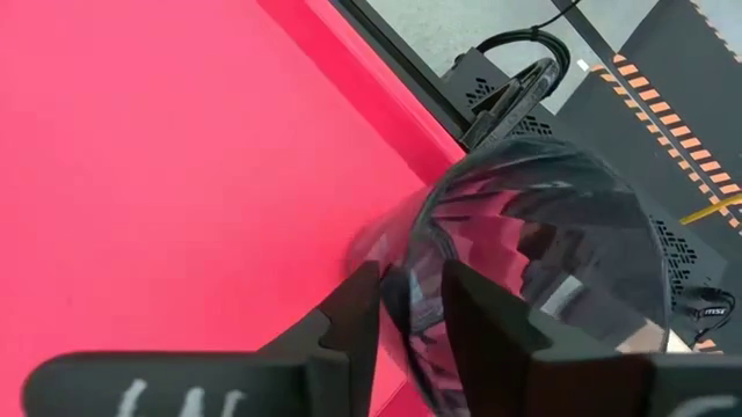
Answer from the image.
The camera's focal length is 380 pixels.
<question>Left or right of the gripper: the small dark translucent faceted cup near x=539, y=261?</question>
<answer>right</answer>
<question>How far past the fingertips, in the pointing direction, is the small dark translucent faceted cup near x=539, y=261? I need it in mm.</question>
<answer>20 millimeters</answer>
